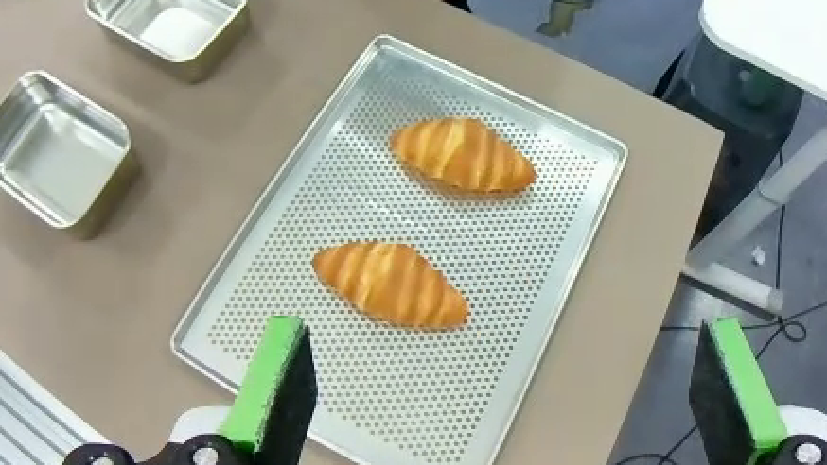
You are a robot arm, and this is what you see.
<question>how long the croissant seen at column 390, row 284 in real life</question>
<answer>13.1 centimeters</answer>
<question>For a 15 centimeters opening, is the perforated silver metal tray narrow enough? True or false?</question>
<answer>False</answer>
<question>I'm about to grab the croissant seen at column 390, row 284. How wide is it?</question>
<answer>6.8 centimeters</answer>
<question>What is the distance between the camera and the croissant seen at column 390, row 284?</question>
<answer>58.2 centimeters</answer>
